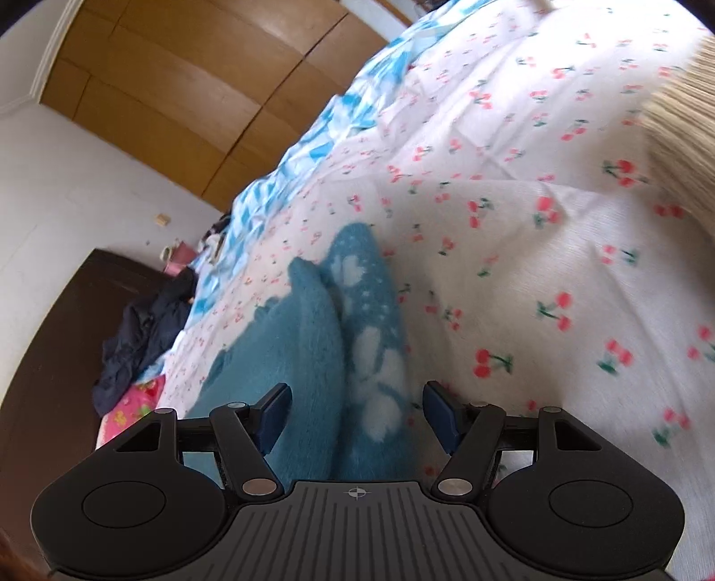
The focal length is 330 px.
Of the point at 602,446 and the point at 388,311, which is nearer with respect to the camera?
the point at 602,446

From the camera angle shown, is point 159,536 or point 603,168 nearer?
point 159,536

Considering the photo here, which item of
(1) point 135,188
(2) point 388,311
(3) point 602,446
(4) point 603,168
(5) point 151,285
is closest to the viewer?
(3) point 602,446

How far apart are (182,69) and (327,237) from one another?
2.092 m

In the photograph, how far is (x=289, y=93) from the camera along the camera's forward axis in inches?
66.45

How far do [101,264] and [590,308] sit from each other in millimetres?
1718

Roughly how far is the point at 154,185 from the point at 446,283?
239.0 cm

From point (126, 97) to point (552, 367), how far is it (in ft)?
8.368

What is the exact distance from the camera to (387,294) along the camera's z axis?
0.172 metres

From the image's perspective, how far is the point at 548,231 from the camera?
0.108 meters

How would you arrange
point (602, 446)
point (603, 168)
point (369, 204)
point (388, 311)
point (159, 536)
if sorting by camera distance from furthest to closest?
point (369, 204)
point (388, 311)
point (603, 168)
point (602, 446)
point (159, 536)

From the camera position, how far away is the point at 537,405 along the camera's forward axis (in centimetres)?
9.4

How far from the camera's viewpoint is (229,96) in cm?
164.1

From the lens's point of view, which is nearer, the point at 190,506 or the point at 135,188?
the point at 190,506

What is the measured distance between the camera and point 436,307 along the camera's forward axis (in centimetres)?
16.0

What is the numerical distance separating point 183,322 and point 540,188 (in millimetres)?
940

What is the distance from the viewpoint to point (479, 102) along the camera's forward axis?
205 mm

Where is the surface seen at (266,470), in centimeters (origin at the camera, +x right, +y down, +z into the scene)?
(-2.0, 3.4, 6.2)

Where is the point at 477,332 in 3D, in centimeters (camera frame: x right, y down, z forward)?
(4.7, 1.0, 12.8)

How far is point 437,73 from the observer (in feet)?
1.010

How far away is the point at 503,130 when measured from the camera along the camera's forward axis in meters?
0.178

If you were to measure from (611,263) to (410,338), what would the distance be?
105 mm

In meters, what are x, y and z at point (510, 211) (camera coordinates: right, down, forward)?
(0.064, -0.041, 0.128)
